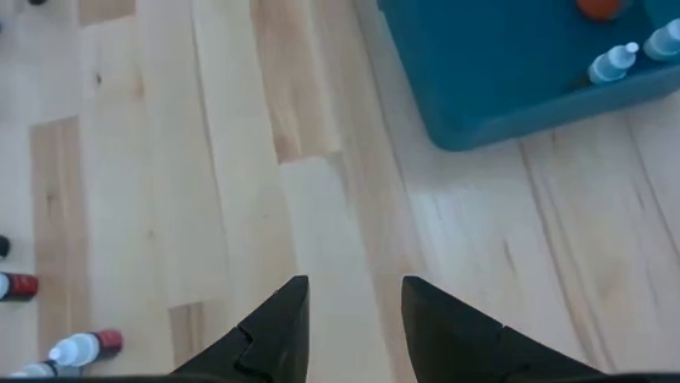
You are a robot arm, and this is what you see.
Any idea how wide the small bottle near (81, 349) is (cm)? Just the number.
1.7

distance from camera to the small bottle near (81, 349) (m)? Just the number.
0.219

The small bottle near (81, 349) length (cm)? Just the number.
4.4

